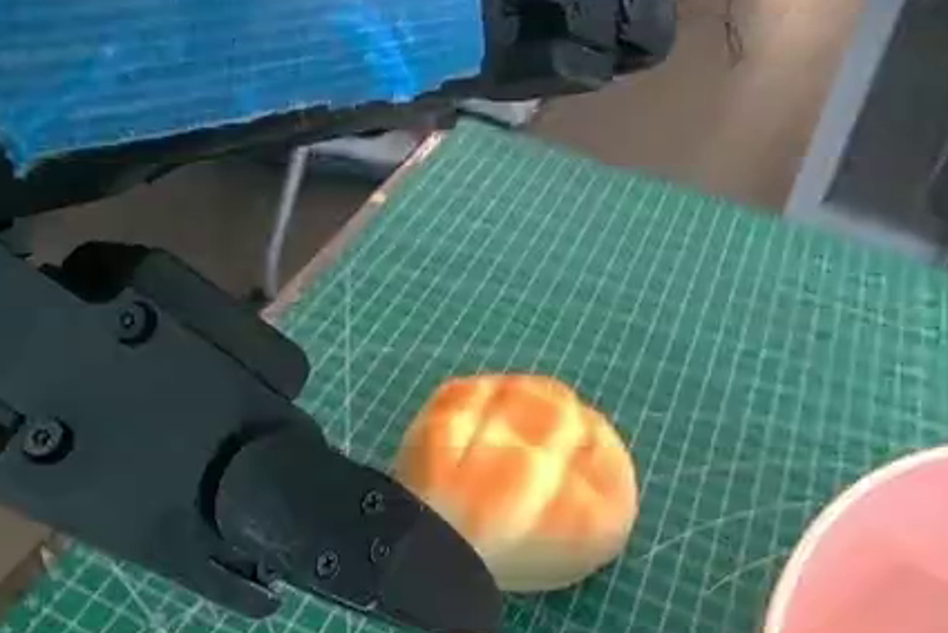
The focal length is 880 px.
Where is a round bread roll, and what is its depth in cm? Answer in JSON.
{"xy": [508, 455], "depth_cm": 26.8}
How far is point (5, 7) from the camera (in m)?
0.054
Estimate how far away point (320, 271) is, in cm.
39.0
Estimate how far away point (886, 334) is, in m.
0.395
